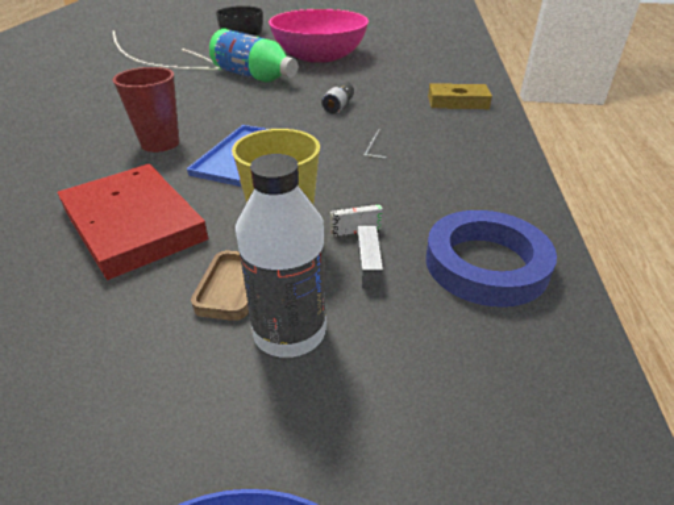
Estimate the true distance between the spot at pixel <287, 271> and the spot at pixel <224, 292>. 12.7 centimetres.
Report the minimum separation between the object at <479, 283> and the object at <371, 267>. 4.7 centimetres.
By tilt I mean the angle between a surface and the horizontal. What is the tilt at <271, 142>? 83 degrees.
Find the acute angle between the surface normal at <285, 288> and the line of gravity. 90 degrees.
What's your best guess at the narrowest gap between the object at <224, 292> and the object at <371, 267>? 8.9 centimetres.
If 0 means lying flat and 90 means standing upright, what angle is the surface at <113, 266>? 90 degrees.
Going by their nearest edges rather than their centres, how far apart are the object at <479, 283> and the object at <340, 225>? 5.4 centimetres.
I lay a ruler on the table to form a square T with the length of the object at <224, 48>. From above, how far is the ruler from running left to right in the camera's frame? 52 degrees.
